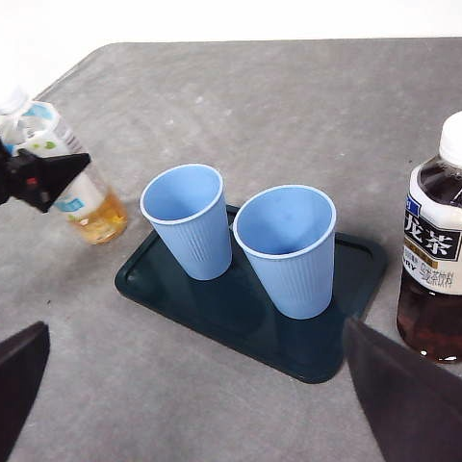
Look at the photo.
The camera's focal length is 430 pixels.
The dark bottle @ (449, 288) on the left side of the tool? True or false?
False
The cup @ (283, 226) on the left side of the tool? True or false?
False
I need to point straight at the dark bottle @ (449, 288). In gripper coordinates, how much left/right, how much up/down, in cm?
16.1 cm to the right, 6.4 cm down
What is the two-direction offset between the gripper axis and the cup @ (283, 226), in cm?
8.1 cm to the right, 7.2 cm down
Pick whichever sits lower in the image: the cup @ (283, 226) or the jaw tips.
The jaw tips
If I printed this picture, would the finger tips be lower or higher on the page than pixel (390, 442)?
Higher
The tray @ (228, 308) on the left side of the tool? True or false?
False
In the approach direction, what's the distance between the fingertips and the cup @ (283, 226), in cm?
Around 27.4 cm
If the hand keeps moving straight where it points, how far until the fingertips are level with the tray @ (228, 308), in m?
Around 0.275 m
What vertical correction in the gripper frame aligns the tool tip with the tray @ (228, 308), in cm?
16.1 cm down
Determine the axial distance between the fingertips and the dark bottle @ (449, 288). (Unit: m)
Around 0.142 m
